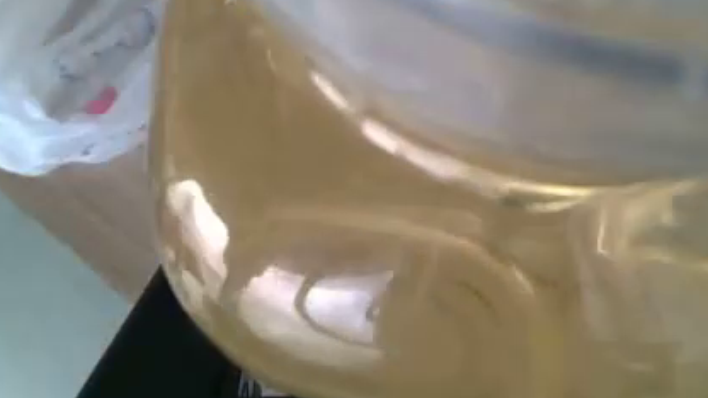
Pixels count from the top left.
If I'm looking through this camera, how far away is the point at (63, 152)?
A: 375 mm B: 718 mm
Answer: A
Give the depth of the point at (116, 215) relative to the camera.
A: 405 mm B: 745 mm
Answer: A
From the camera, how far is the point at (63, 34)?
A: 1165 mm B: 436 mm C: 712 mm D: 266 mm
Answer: B
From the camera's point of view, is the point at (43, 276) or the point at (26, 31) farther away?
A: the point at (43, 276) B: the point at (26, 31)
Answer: A
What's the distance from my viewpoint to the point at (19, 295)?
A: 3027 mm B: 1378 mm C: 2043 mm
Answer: B
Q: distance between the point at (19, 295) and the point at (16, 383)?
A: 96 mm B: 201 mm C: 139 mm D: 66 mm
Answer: B
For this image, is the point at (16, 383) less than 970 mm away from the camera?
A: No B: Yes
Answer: A
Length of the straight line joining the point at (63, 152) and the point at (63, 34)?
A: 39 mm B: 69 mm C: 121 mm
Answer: C
